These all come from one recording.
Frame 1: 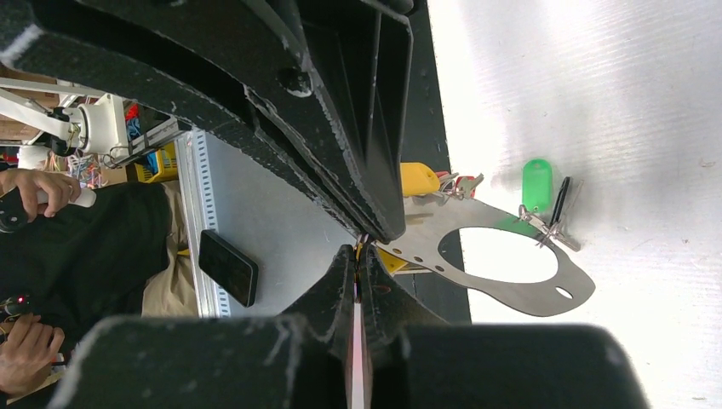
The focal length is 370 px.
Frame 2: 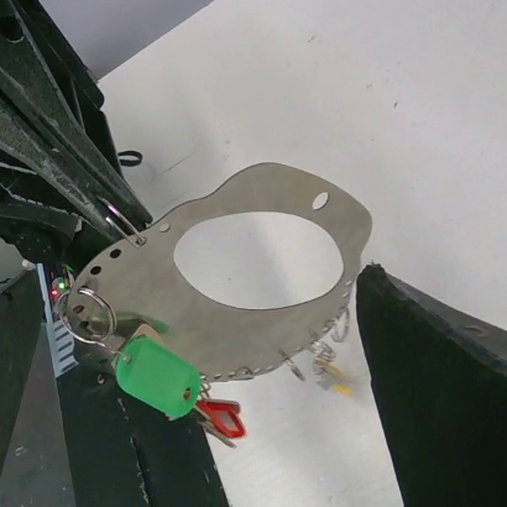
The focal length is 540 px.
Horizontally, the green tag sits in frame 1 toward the right.
